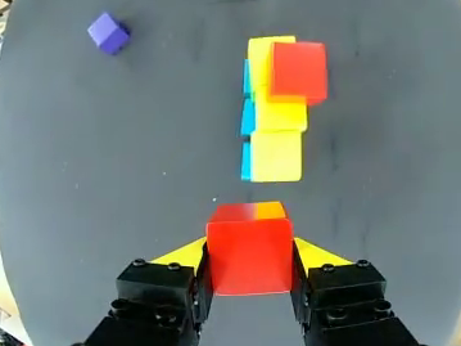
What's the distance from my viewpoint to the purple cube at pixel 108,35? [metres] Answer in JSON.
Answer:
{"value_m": 0.222}
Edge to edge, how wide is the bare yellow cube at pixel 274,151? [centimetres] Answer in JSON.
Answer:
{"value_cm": 3.0}
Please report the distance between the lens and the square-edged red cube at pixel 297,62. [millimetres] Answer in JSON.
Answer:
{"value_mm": 138}
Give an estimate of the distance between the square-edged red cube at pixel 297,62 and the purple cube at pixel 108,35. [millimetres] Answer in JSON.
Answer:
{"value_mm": 200}
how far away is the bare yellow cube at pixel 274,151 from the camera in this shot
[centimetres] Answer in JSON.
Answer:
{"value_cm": 16.4}
